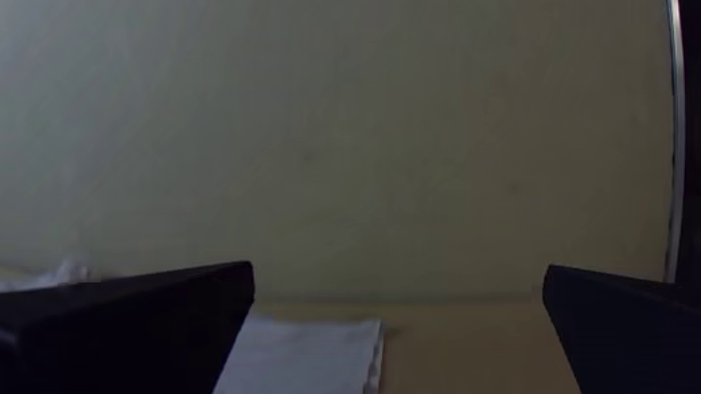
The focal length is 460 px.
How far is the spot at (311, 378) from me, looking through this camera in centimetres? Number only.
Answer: 39.8
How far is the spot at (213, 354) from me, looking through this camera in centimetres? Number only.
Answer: 9.1
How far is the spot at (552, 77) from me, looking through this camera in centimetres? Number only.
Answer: 52.2
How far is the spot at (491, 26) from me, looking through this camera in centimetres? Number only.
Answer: 52.3
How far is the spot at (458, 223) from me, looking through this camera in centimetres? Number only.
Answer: 56.4
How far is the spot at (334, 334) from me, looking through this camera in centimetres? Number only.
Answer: 48.8
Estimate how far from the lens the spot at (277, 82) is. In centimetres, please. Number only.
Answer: 56.8
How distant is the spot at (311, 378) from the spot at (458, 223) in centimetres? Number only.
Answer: 27.2
